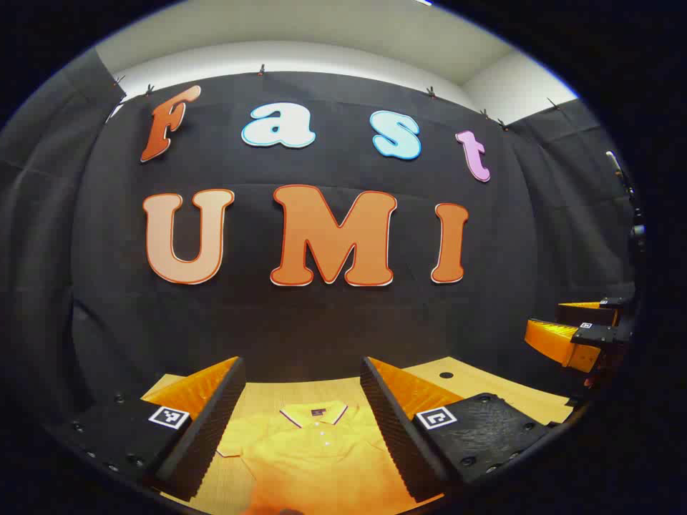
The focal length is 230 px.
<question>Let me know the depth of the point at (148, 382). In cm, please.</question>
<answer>45.0 centimeters</answer>
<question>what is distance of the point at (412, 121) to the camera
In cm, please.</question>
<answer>70.6 centimeters</answer>
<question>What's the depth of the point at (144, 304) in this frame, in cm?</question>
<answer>50.1 centimeters</answer>
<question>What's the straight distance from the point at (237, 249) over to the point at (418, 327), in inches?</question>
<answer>25.5 inches</answer>
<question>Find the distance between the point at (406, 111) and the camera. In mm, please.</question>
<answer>701 millimeters</answer>
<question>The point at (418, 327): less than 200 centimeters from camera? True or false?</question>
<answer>True</answer>
